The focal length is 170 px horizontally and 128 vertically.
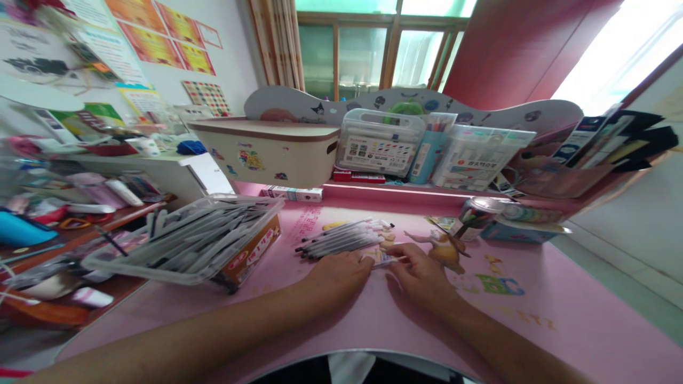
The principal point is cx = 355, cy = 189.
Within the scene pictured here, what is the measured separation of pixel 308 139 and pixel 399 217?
0.360 meters

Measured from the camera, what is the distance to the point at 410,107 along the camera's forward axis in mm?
341

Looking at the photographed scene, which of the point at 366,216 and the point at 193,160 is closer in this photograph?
the point at 366,216

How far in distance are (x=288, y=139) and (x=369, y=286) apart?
0.356m

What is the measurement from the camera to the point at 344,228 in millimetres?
405

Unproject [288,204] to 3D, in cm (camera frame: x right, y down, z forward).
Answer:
(-20.7, 6.0, 51.0)

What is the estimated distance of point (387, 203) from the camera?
0.563m

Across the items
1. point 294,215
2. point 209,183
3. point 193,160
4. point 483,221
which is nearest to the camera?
point 483,221

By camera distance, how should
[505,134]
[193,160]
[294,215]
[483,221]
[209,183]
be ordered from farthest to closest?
[209,183]
[193,160]
[294,215]
[483,221]
[505,134]

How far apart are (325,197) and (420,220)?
0.999 feet

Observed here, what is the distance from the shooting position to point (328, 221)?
0.442m

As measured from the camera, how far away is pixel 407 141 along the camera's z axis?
13.27 inches

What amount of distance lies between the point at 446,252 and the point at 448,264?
0.034 m

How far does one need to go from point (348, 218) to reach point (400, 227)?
0.140m

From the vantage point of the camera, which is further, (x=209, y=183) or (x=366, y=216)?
(x=209, y=183)

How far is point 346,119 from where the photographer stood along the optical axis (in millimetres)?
326

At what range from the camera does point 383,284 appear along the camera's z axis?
0.294 metres

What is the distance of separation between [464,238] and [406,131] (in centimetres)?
34.9

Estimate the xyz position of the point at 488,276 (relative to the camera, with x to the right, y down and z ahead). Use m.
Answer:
(0.255, 0.222, 0.318)

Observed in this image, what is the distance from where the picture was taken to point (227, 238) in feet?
0.707

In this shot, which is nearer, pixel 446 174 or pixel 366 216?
pixel 446 174

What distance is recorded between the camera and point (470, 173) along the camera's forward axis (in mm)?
326

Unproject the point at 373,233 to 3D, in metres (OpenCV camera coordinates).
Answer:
(0.043, 0.140, 0.393)
